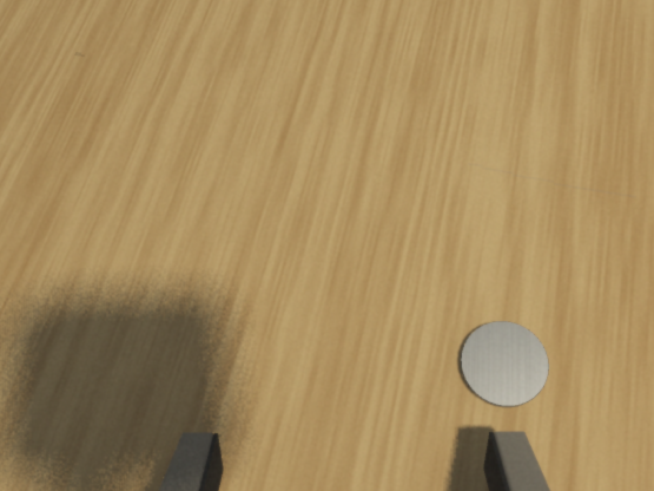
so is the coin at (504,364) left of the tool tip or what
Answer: no
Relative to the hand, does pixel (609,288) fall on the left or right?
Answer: right
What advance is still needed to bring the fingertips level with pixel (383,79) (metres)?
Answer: 0.094
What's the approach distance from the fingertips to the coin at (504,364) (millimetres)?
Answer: 21
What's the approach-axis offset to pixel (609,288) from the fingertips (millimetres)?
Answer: 36
